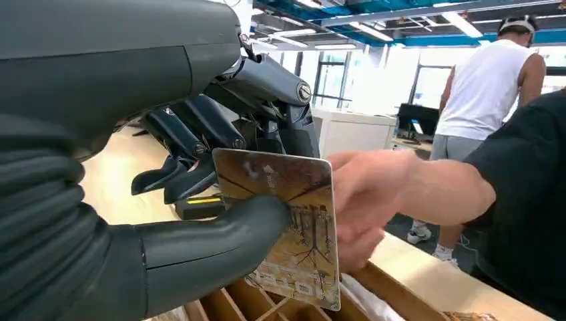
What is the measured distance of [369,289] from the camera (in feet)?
0.77

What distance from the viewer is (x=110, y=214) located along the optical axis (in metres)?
0.54

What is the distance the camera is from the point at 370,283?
0.23 meters

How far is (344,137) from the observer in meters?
0.50

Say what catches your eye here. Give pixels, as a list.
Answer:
- card (290, 229)

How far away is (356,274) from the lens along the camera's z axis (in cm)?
24.7
